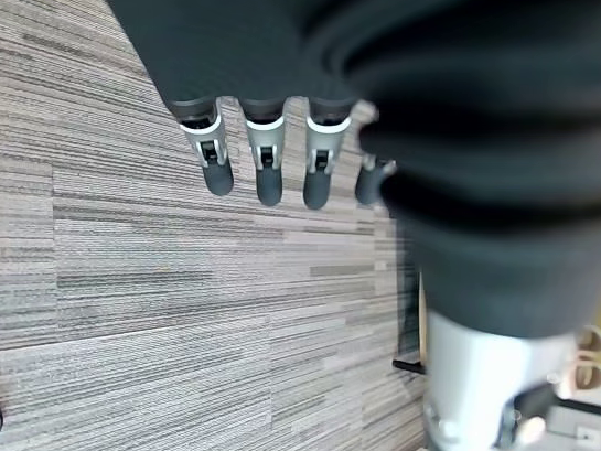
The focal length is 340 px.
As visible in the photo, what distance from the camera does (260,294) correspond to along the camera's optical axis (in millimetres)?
843

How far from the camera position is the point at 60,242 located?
22.87 inches

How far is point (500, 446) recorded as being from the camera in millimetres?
93

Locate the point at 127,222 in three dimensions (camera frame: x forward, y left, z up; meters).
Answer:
(0.653, 0.320, 0.004)

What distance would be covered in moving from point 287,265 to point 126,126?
0.470 m

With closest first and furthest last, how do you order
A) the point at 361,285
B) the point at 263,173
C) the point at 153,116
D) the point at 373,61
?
the point at 373,61 → the point at 263,173 → the point at 153,116 → the point at 361,285

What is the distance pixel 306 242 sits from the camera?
95.8 cm

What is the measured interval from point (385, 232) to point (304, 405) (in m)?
0.648

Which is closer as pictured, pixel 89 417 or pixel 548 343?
pixel 548 343

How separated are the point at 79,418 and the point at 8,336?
181mm

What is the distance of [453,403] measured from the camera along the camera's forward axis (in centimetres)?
9.2

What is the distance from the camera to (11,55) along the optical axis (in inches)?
22.08

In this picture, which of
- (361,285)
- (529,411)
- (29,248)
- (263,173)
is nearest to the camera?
(529,411)

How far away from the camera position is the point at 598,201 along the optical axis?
60mm

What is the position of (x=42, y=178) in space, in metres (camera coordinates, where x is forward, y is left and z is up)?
(0.573, 0.410, 0.073)

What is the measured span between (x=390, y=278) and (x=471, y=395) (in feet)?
3.940

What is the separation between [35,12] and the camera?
1.918ft

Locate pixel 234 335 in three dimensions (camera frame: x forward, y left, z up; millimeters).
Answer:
(788, 155, -259)

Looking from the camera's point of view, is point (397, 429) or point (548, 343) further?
point (397, 429)

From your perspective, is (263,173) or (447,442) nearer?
(447,442)

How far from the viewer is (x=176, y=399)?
0.688m

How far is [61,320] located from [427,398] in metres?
0.646

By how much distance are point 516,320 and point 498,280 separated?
1.2 cm
